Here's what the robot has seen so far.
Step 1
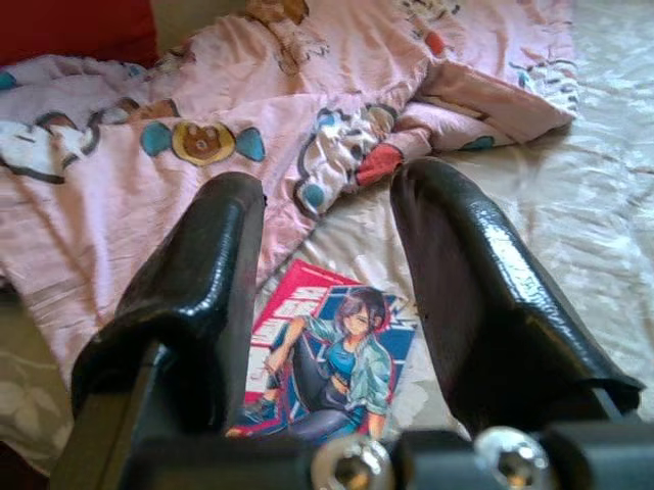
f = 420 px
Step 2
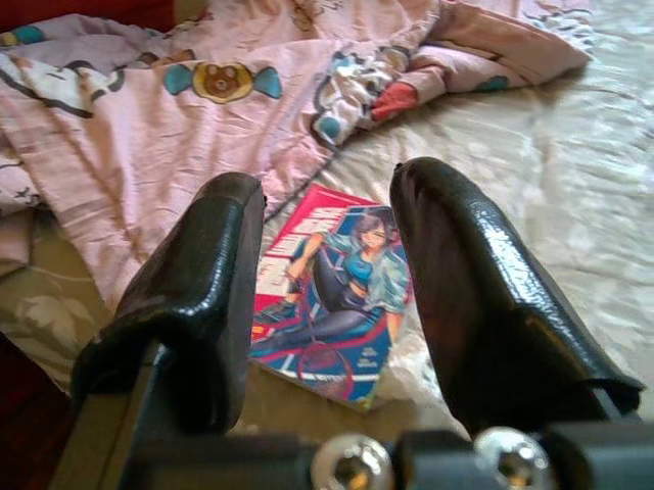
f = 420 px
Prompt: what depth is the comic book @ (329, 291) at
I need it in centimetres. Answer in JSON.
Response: {"answer_cm": 38.2}

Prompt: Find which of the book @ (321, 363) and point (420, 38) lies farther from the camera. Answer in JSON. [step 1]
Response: {"answer": "point (420, 38)"}

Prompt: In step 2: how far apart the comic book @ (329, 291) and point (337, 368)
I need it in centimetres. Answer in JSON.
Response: {"answer_cm": 7.4}

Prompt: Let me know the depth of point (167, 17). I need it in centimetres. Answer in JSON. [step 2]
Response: {"answer_cm": 83.0}

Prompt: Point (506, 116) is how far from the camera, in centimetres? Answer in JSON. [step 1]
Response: {"answer_cm": 58.6}

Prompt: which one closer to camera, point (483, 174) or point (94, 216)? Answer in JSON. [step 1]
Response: {"answer": "point (94, 216)"}

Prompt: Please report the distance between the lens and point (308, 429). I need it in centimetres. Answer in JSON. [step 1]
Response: {"answer_cm": 34.6}

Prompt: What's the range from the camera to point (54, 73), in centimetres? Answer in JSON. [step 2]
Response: {"answer_cm": 48.7}

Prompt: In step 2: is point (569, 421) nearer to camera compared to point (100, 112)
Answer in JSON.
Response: {"answer": true}

